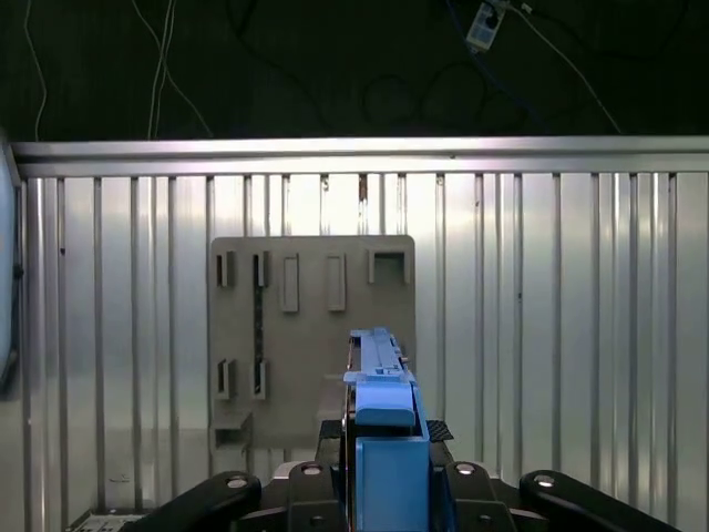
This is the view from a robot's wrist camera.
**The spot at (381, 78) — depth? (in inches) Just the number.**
50.7

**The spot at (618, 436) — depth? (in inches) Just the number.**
17.8

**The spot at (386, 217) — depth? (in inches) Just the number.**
18.0

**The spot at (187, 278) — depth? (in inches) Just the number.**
18.1

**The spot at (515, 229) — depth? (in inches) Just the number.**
18.0

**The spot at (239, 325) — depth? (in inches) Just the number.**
17.8

